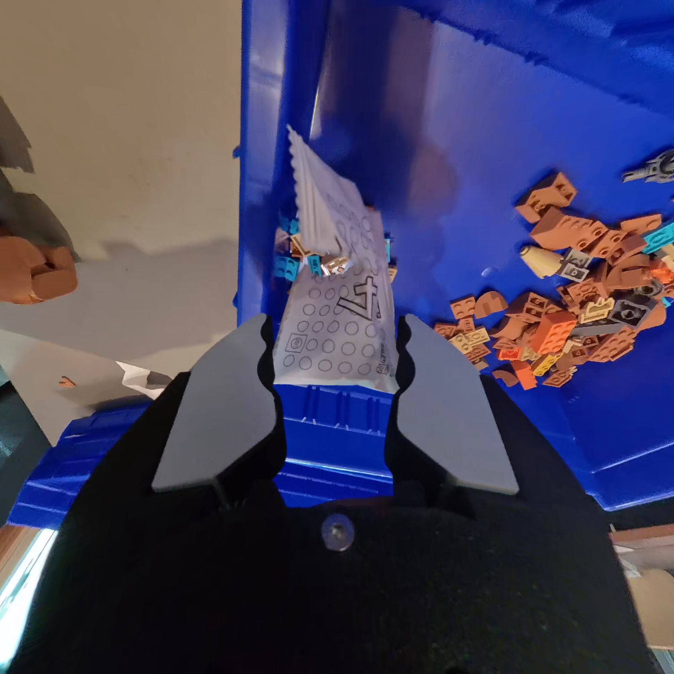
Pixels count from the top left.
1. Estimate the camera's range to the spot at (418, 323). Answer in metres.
0.117 m.
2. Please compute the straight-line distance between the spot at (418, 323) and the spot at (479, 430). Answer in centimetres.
5.3 cm.
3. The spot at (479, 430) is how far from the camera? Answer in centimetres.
7.3 cm.
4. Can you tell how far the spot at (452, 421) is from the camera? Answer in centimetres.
7.5 cm.
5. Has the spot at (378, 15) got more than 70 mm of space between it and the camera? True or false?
True.
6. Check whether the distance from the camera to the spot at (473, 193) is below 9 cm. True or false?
False.
